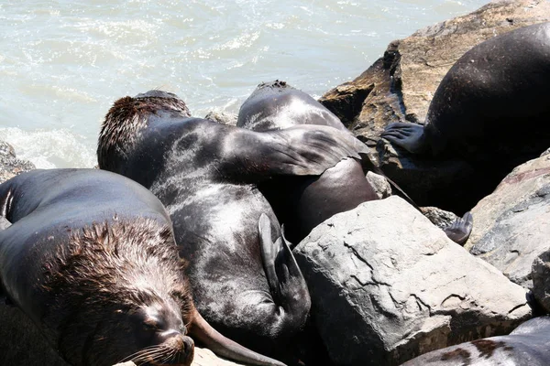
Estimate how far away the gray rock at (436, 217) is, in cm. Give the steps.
Endpoints: (419, 206), (457, 218)
Real span: about 27.8 cm
Span in the image = sqrt((457 - 419)^2 + (218 - 206)^2) = 40 px
Focal length: about 1740 px
Depth = focal length * real span / span in the image = 1740 * 27.8 / 40 = 1209.3 cm
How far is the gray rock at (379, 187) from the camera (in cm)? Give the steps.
Endpoints: (370, 171), (387, 197)
Real span: about 21.7 cm
Span in the image = sqrt((387 - 370)^2 + (197 - 171)^2) = 31 px
Depth = focal length * real span / span in the image = 1740 * 21.7 / 31 = 1218.0 cm
